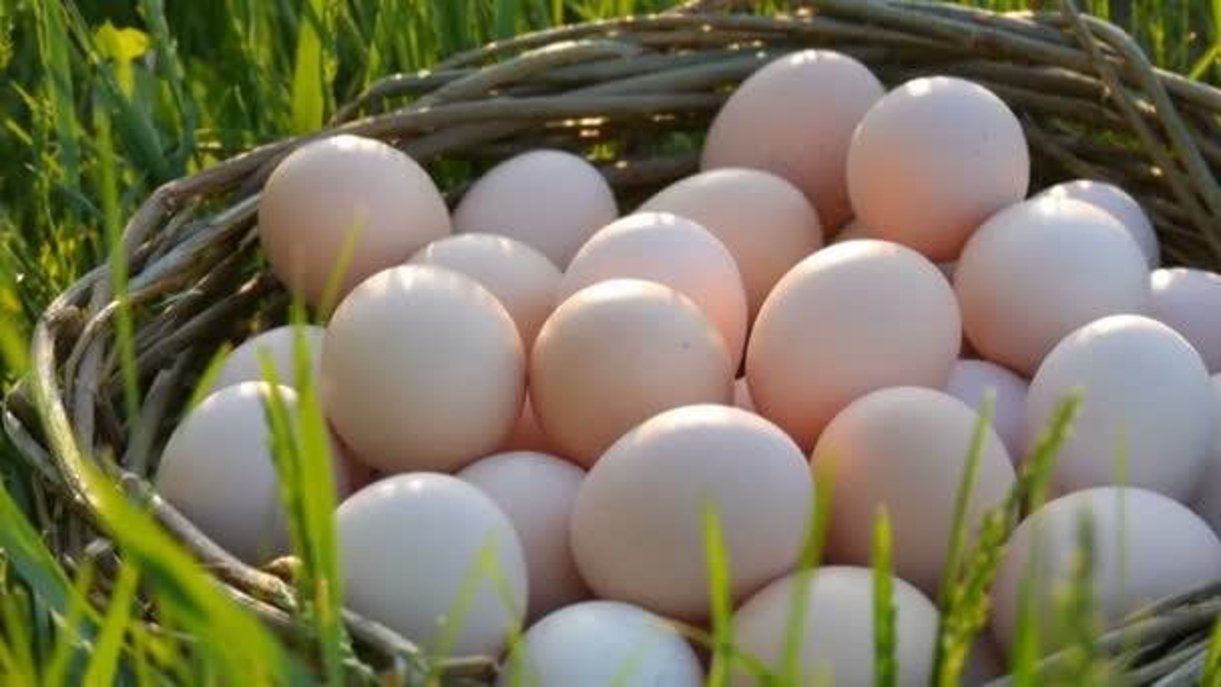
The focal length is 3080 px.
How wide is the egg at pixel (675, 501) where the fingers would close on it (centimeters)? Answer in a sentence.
The span of the egg at pixel (675, 501) from edge to edge is 4.3cm.
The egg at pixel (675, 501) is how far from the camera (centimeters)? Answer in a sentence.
The distance between the lens and the egg at pixel (675, 501) is 66.3cm.
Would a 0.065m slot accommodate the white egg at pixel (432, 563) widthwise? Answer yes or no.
Yes
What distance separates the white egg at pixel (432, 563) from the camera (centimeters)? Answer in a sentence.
Along the camera's viewing axis, the white egg at pixel (432, 563) is 64.8cm out.
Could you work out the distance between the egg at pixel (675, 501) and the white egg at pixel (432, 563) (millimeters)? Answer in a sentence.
The vector from the egg at pixel (675, 501) to the white egg at pixel (432, 563) has a length of 55mm.
